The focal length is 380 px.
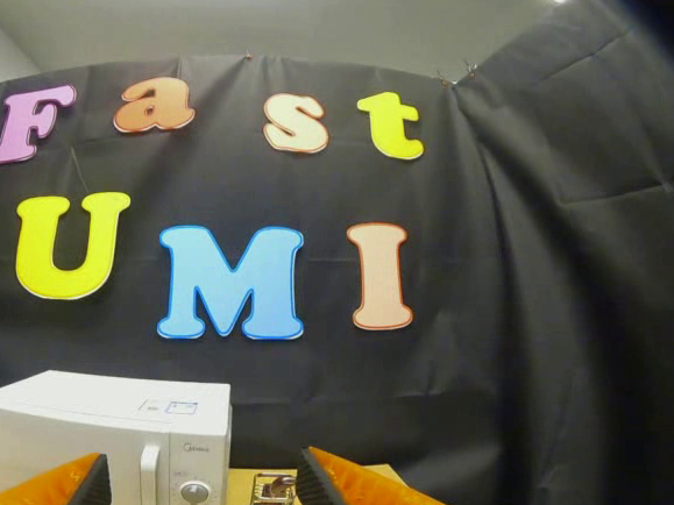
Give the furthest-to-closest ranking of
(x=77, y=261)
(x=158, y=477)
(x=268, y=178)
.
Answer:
(x=268, y=178)
(x=77, y=261)
(x=158, y=477)

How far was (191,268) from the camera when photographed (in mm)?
819

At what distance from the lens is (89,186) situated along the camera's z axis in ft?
2.621

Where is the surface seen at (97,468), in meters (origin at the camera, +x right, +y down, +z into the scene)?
(-0.084, 0.093, 0.096)

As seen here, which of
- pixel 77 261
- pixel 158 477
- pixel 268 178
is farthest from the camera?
pixel 268 178

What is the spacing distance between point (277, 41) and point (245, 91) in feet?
5.092

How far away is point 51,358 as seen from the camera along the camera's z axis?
0.652 m

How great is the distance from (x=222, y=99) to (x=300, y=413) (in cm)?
98.6

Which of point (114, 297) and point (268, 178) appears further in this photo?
point (268, 178)

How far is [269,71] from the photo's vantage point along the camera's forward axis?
106.7 cm

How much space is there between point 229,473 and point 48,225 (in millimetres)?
829

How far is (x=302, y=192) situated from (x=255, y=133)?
23.5 centimetres

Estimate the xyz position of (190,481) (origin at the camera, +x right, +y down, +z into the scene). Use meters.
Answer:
(-0.171, 0.346, 0.381)

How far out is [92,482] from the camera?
86mm

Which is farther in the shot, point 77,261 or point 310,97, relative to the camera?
point 310,97

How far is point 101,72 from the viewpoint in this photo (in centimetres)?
91.0

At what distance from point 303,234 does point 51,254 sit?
0.638 meters

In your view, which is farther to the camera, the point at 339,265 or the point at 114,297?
the point at 339,265

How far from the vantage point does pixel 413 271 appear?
0.970 meters

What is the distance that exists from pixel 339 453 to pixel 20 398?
722 mm

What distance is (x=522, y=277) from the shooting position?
0.877 metres

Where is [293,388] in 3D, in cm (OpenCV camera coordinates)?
(-8.6, 35.3, 81.0)

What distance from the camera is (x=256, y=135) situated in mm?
971
